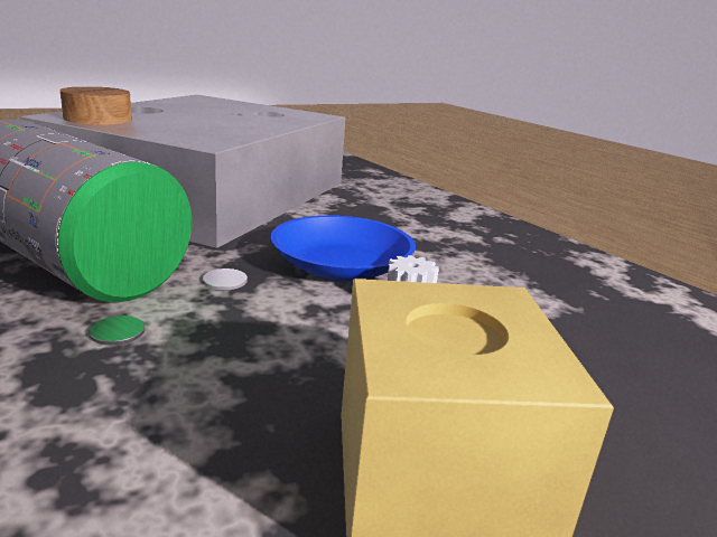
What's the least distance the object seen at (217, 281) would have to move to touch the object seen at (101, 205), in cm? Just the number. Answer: 1.5
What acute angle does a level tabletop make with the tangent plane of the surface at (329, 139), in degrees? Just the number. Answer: 90
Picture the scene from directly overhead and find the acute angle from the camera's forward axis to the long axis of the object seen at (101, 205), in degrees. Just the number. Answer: 54
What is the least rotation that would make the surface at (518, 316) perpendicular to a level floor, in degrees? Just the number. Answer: 90
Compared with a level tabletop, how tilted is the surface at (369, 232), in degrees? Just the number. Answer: 48
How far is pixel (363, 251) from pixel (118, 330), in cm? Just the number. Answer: 15.0
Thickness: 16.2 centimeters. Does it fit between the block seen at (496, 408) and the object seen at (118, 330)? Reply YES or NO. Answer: NO
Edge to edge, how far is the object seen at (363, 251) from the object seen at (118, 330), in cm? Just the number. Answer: 7.9
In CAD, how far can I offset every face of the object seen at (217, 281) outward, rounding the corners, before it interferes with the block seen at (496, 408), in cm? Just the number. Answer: 11.0
